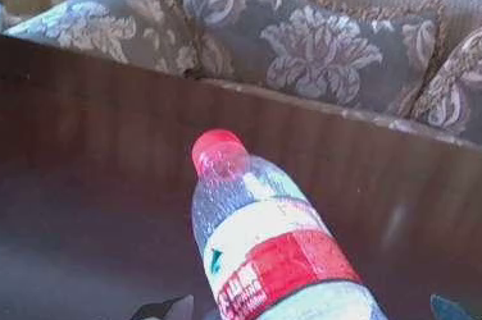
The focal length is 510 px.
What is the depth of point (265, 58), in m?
1.32
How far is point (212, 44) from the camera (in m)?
1.32
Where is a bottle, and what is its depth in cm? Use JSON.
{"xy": [280, 265], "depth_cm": 20.9}
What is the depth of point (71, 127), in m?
0.37
